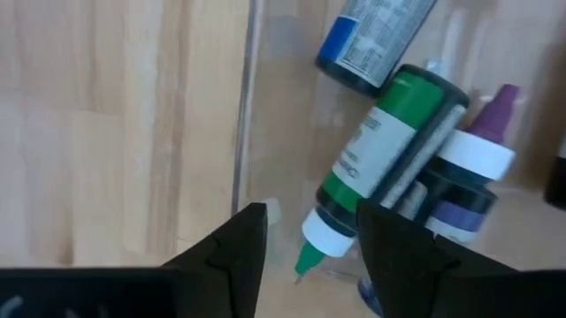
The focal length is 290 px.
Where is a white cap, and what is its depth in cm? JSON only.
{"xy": [327, 239], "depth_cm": 13.3}
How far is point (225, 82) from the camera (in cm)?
16.0
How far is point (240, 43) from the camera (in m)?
0.154
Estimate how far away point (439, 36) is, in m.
0.131
